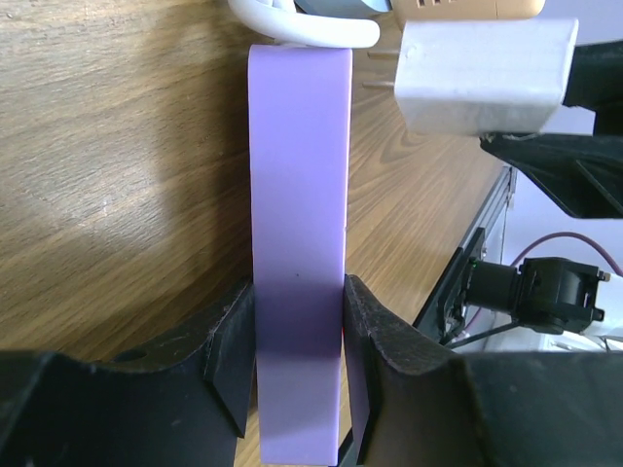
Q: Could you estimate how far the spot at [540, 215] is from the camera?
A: 75 cm
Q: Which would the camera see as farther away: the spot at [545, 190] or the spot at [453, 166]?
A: the spot at [453, 166]
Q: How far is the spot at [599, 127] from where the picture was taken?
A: 19 cm
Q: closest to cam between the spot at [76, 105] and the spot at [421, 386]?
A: the spot at [421, 386]
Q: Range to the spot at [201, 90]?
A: 12 cm
